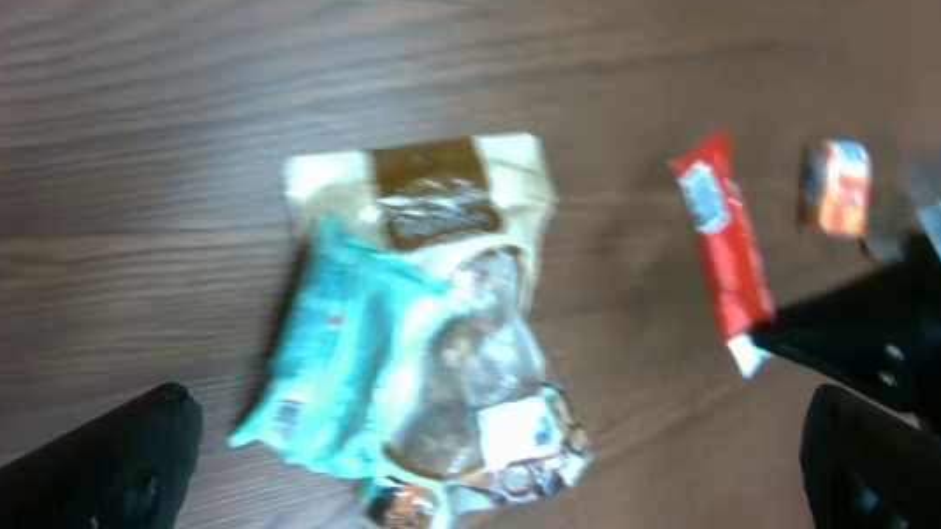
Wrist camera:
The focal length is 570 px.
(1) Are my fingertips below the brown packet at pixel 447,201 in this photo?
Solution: yes
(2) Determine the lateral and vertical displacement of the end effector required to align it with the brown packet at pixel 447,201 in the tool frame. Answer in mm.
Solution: 25 millimetres left, 67 millimetres down
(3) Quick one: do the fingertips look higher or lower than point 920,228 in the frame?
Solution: lower
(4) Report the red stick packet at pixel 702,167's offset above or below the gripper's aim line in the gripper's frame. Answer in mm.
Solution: 29 millimetres down
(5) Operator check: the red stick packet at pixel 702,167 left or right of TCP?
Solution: right
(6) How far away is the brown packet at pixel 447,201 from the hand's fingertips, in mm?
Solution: 240 millimetres
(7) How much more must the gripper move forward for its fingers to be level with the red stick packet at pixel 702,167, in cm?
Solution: 18.7 centimetres
